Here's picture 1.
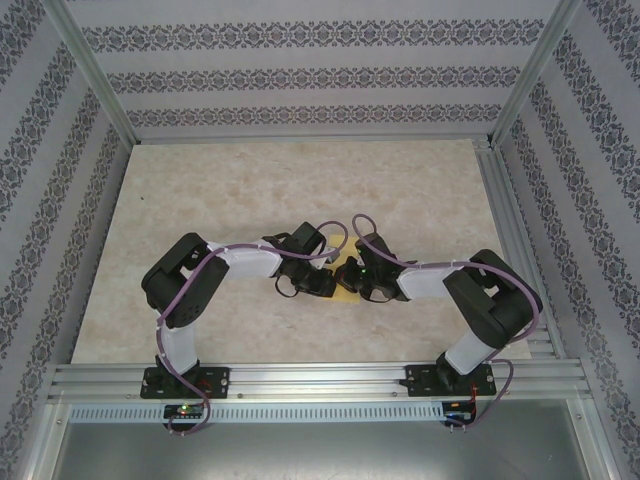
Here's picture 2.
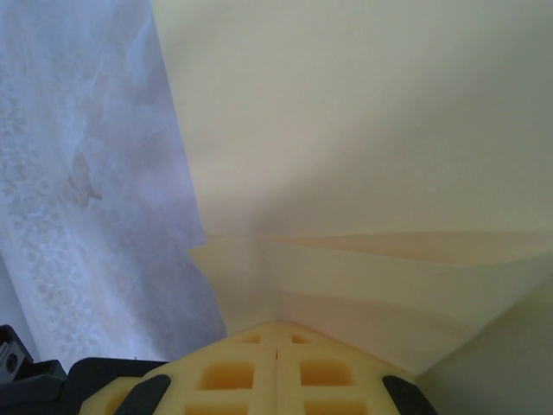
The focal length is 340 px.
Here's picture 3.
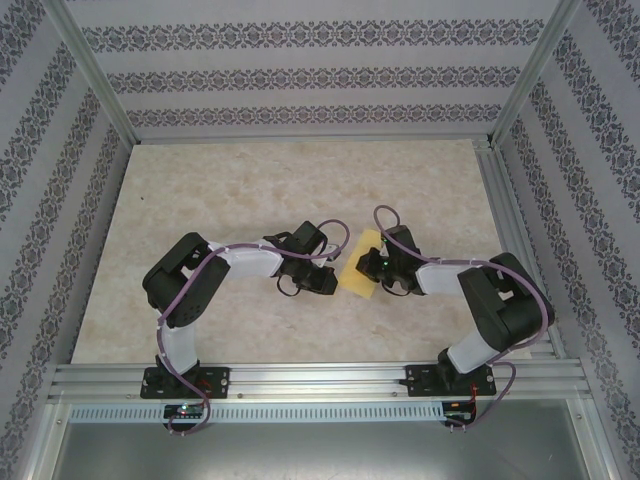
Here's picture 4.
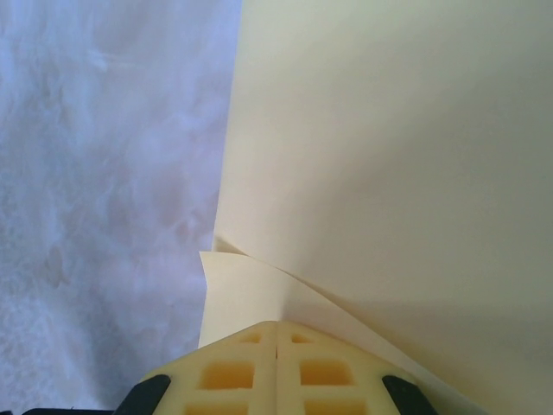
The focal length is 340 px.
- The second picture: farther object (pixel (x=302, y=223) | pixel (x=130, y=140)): Pixel (x=130, y=140)
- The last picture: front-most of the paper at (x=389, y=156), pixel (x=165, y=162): The paper at (x=389, y=156)
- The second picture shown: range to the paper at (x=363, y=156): 6.2 cm
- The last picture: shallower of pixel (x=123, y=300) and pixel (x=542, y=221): Pixel (x=542, y=221)
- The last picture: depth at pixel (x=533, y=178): 5.1 cm
